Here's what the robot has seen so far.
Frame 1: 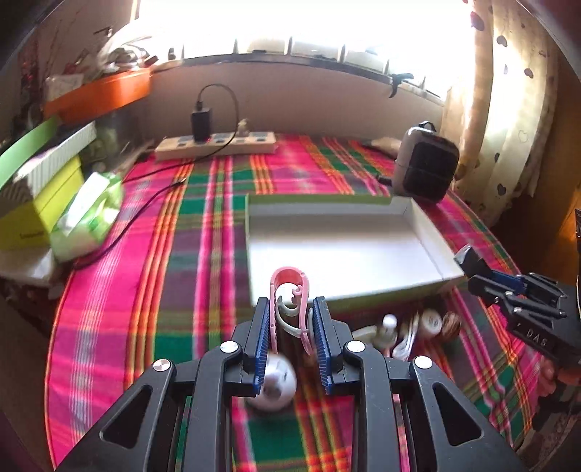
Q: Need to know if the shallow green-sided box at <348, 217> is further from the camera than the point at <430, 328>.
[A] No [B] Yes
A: [B] Yes
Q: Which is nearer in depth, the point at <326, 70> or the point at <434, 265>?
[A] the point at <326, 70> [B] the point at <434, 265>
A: [B] the point at <434, 265>
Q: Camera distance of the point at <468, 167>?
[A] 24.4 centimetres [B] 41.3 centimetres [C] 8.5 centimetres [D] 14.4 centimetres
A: [B] 41.3 centimetres
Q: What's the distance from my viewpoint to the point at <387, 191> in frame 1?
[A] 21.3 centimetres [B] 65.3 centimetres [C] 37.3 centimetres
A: [C] 37.3 centimetres
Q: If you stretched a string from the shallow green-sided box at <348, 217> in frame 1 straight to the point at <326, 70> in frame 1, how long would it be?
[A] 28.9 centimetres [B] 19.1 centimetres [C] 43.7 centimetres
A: [C] 43.7 centimetres
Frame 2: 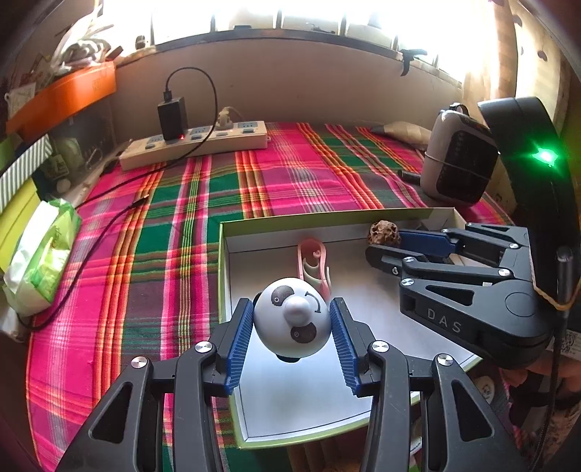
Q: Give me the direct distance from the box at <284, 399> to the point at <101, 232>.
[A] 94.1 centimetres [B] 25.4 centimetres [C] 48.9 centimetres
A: [B] 25.4 centimetres
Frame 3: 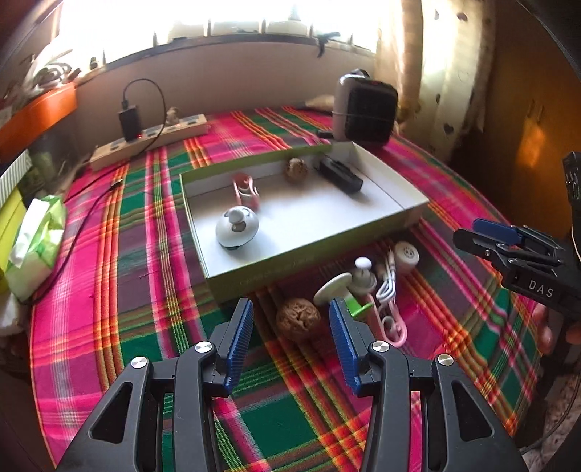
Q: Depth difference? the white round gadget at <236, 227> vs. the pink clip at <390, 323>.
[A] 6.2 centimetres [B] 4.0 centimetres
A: [B] 4.0 centimetres
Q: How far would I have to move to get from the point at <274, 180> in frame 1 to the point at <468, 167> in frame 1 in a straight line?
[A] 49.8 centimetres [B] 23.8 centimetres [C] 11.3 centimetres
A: [A] 49.8 centimetres
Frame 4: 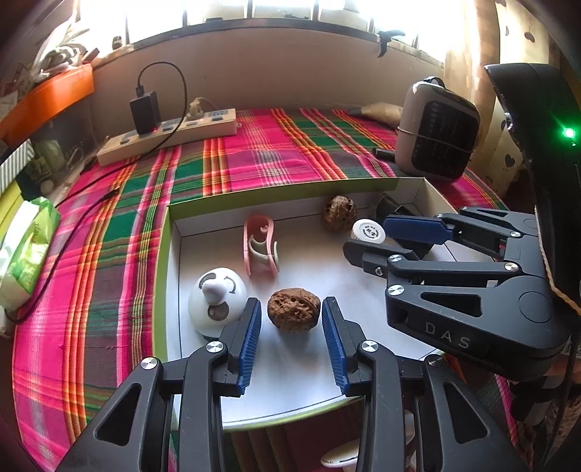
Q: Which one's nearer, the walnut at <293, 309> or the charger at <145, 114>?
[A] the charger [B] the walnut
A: [B] the walnut
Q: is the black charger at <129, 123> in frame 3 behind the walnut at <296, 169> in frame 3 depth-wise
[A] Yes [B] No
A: [A] Yes
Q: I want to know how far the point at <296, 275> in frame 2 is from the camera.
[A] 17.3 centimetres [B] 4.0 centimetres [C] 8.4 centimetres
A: [A] 17.3 centimetres
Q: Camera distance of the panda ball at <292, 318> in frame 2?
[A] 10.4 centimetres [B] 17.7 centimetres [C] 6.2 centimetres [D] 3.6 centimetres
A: [A] 10.4 centimetres
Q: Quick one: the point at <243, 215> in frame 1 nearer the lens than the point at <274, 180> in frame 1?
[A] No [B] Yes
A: [B] Yes
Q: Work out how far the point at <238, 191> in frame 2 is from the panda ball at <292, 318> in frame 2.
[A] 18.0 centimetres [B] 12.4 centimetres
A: [A] 18.0 centimetres
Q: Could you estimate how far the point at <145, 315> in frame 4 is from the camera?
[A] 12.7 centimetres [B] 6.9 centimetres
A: [A] 12.7 centimetres
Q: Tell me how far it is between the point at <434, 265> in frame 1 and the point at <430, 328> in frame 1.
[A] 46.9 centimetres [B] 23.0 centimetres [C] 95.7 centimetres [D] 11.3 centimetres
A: [D] 11.3 centimetres
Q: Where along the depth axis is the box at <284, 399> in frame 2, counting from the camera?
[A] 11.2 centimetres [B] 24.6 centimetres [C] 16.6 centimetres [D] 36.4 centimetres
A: [A] 11.2 centimetres
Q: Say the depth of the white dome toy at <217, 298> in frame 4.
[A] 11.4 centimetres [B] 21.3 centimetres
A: [A] 11.4 centimetres
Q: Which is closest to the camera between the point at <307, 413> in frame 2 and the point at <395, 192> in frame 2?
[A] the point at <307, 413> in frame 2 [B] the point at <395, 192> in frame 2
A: [A] the point at <307, 413> in frame 2
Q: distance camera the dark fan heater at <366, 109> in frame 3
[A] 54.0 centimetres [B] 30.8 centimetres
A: [B] 30.8 centimetres
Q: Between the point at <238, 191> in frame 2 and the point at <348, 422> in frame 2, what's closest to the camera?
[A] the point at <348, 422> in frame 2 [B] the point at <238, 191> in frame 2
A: [A] the point at <348, 422> in frame 2
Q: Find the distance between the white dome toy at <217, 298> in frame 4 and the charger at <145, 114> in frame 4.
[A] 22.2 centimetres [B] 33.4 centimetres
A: [B] 33.4 centimetres
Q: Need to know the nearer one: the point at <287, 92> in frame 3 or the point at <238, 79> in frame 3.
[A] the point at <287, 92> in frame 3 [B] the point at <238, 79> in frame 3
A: [B] the point at <238, 79> in frame 3
